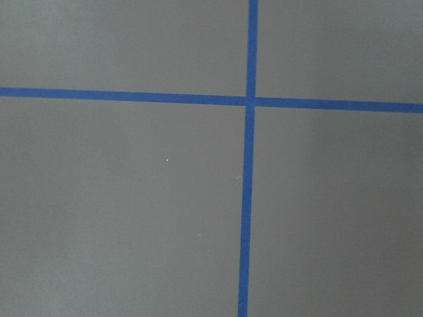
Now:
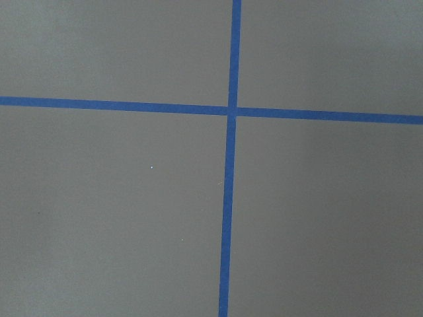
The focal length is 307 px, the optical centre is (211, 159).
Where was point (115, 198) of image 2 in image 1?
[131, 192]
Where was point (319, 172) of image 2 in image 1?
[342, 165]
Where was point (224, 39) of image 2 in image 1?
[242, 25]
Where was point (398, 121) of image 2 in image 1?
out of view
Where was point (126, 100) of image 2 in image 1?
[140, 90]
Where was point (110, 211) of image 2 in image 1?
[125, 205]
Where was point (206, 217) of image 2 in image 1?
[223, 211]
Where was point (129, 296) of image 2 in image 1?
[146, 291]
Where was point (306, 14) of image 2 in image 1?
out of view
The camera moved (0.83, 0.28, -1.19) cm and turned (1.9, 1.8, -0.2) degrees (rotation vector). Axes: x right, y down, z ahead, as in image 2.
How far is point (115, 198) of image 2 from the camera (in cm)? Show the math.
Match in image 1: (131, 192)
Lens distortion: small
Corrected for the turn = (131, 192) rotated by (-1.9, -1.8, 0.2) degrees = (120, 202)
Disparity in x = 120 − 115 = 5 px, too small to triangulate
Estimated depth ≈ 34.1 cm
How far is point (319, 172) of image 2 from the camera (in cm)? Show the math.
Match in image 1: (342, 165)
Lens distortion: small
Corrected for the turn = (342, 165) rotated by (-1.9, -1.8, 0.2) degrees = (331, 175)
Disparity in x = 331 − 319 = 12 px
Pixels from centre = 331 − 211 = 120 px
Depth = (focal length × move right − pixels from centre × move ahead) ÷ disparity = (307 × 0.83 − 120 × (-1.19)) ÷ 12 = (254.81 − (-142.8)) ÷ 12 = 397.61 ÷ 12 = 33.1 cm
